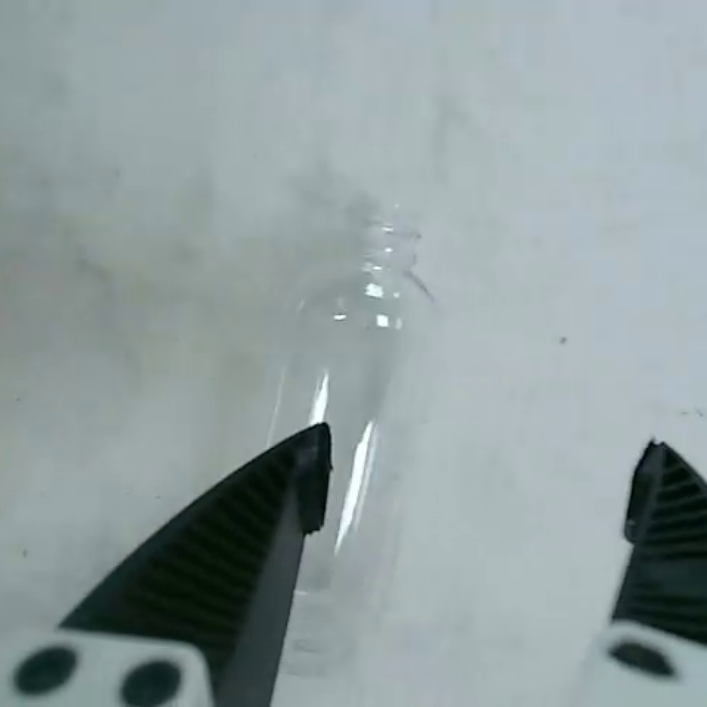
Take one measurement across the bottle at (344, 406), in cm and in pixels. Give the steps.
Actual size ~ 14.6 cm
Edges: (300, 673), (376, 219)
Apparent size = sqrt((376 - 300)**2 + (673 - 219)**2) = 460 px
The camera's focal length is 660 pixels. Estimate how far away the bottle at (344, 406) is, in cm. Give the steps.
Depth = focal length * actual size / apparent size = 660 * 14.6 / 460 = 20.9 cm
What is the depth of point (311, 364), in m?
0.208
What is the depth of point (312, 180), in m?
0.205
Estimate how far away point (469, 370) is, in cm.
21.6
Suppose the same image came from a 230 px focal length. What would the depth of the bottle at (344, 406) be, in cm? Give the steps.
Depth = focal length * actual size / apparent size = 230 * 14.6 / 460 = 7.3 cm
